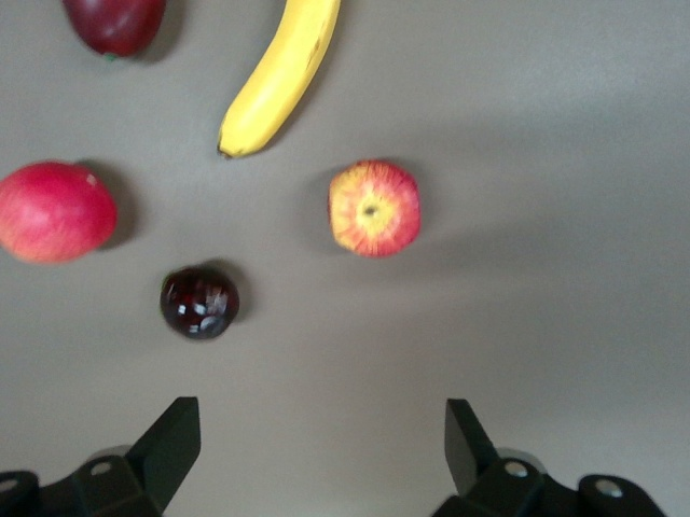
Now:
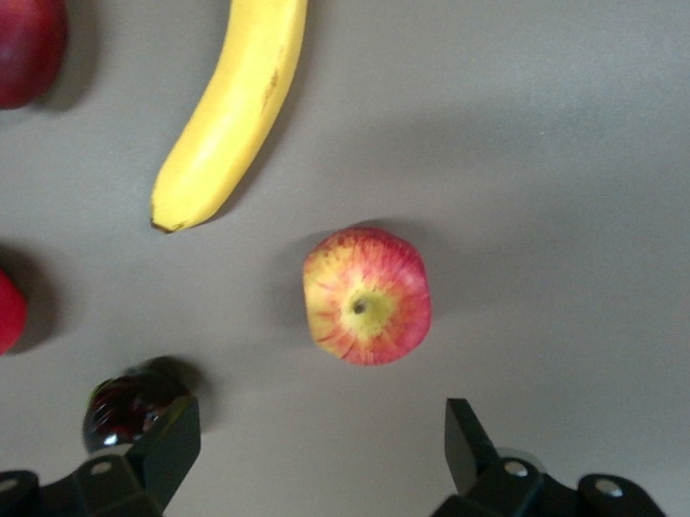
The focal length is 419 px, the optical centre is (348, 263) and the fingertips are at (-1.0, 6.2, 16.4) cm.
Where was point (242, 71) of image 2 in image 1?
[294, 37]
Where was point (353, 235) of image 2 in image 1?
[367, 160]
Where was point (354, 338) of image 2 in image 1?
[364, 233]
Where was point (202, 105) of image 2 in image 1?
[264, 59]
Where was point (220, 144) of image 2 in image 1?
[275, 90]
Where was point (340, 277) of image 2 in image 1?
[357, 187]
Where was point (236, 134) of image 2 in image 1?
[287, 83]
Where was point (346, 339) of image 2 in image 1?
[359, 234]
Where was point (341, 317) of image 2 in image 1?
[356, 216]
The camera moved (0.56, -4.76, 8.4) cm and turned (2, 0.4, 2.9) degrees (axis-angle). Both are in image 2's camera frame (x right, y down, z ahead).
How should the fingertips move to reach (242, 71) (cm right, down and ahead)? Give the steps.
Match in image 1: (294, 37)
Lens distortion: small
With the camera's turn undone = (294, 37) rotated by (-2, -0.4, -2.9) degrees = (281, 58)
Disparity in x = 281 - 242 = 39 px
Pixels from centre = 281 - 348 = -67 px
Depth = (focal length * move right - pixels from centre * move ahead) / disparity = (419 * 0.56 - (-67) * 8.4) / 39 = (234.64 - (-562.8)) / 39 = 797.44 / 39 = 20.4 cm
Right of the camera ≈ -5.3 cm
Down from the camera ≈ -9.5 cm
From the fingertips = (right, down, depth) - fingertips = (-5.3, -9.5, 20.4) - (-1.0, 6.2, 16.4) = (-4.3, -15.7, 4.0) cm
Between the fingers? no
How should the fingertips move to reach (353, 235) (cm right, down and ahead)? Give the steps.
Match in image 1: (367, 160)
Lens distortion: small
With the camera's turn undone = (367, 160) rotated by (-2, -0.4, -2.9) degrees = (359, 175)
Disparity in y = 175 - 235 = -60 px
Pixels from centre = 175 - 263 = -88 px
Depth = (focal length * move down - pixels from centre * move ahead) / disparity = (419 * (-4.76) - (-88) * 8.4) / (-60) = (-1994.44 - (-739.2)) / (-60) = -1255.24 / (-60) = 20.9 cm
Right of the camera = (x - centre x) * depth / focal length = (353 - 348) * 20.9 / 419 = 0.2 cm
Down from the camera = (y - centre y) * depth / focal length = (235 - 263) * 20.9 / 419 = -1.4 cm
From the fingertips = (right, down, depth) - fingertips = (0.2, -1.4, 20.9) - (-1.0, 6.2, 16.4) = (1.2, -7.6, 4.5) cm
Between the fingers? no
